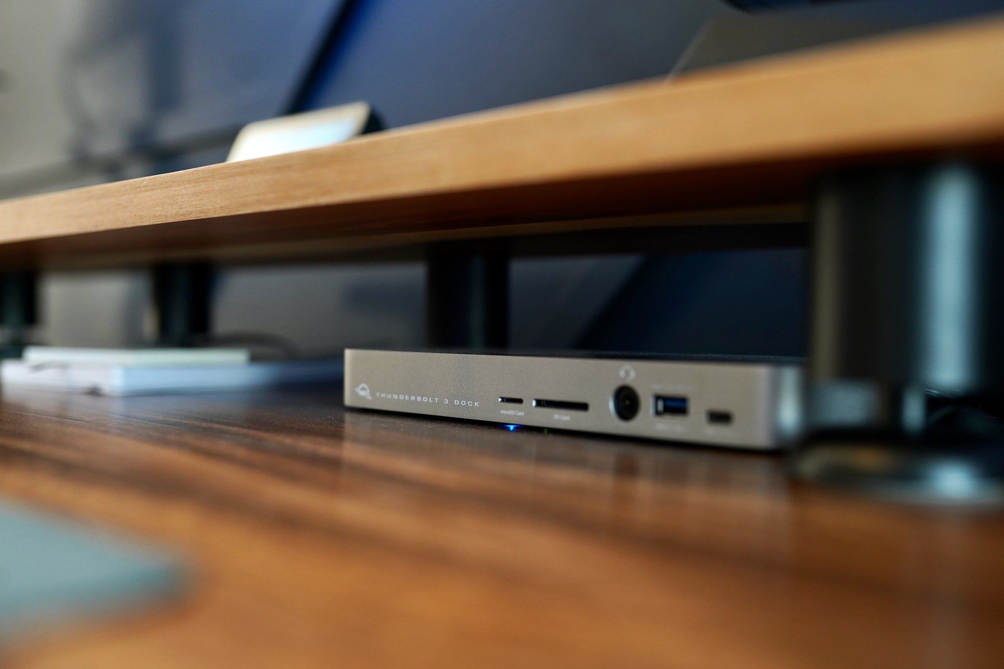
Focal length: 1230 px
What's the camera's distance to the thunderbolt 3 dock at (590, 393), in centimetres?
55.8 centimetres from the camera.
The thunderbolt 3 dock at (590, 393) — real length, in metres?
About 0.205 metres, I think.
